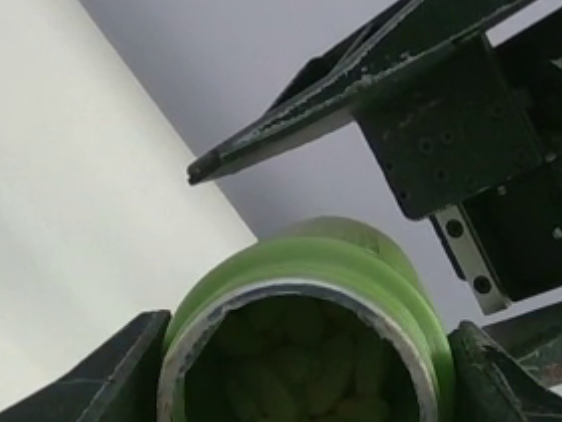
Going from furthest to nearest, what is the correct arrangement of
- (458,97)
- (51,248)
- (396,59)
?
(51,248) > (458,97) > (396,59)

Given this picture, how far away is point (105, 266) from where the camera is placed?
0.618 m

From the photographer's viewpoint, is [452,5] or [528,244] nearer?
[452,5]

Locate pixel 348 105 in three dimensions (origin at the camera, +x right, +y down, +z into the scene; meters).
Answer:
(0.017, -0.026, 0.198)

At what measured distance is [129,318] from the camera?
616 millimetres

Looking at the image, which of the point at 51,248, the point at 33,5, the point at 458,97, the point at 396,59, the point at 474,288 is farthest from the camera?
the point at 33,5

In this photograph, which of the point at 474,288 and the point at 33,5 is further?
the point at 33,5

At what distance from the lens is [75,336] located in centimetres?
56.0

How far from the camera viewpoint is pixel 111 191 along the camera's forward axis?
0.664m

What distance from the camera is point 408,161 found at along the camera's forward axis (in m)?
0.241

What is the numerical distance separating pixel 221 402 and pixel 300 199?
734mm

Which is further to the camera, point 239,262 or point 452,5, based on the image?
point 452,5

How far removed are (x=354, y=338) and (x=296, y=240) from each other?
2.0 cm

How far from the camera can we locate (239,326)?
13.3cm

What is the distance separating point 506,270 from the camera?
0.809 feet

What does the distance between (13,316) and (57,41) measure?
274 millimetres

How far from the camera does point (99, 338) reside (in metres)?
0.580

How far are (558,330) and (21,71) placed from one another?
540 mm

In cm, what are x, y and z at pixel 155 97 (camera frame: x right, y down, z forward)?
(-13.3, -12.0, 84.0)

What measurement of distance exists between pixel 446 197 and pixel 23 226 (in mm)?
402

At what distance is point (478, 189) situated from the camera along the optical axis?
232 mm

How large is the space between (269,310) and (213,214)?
654 mm

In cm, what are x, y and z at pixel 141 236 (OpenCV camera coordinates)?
(-11.9, 2.2, 67.3)
